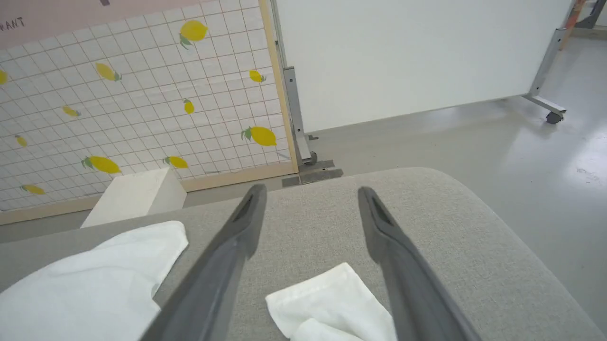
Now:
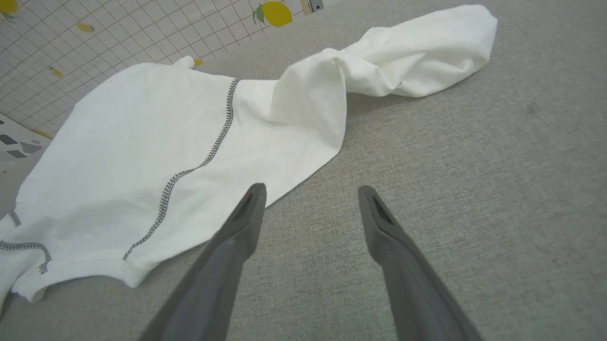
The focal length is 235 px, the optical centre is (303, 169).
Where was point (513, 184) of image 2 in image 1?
out of view
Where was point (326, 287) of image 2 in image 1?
out of view
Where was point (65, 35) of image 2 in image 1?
[46, 113]
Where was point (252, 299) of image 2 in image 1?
out of view
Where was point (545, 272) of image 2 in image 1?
out of view
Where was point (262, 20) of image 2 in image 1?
[248, 138]
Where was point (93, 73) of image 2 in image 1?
[62, 149]
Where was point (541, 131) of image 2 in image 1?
out of view
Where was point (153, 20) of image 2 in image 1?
[145, 119]
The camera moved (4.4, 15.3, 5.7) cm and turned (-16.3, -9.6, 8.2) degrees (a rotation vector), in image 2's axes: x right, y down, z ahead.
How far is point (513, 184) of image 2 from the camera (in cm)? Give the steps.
In image 1: out of view, so can't triangulate
Depth ≈ 13.7 cm
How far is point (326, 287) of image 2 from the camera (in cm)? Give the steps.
In image 1: out of view, so can't triangulate
Depth ≈ 13.7 cm
